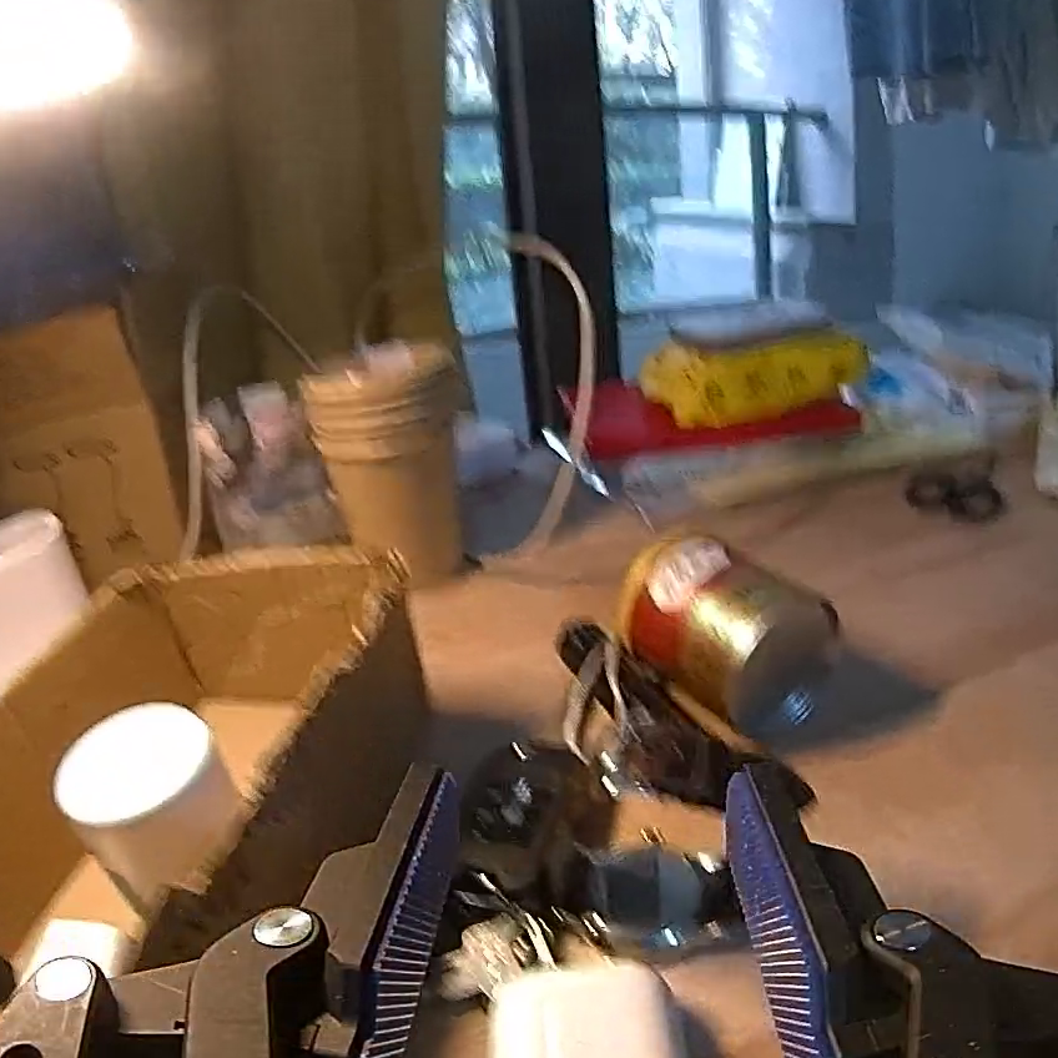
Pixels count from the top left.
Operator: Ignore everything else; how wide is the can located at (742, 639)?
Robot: roughly 2.0 inches
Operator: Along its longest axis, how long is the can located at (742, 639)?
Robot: roughly 3.2 inches
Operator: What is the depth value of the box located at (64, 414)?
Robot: roughly 12.5 inches
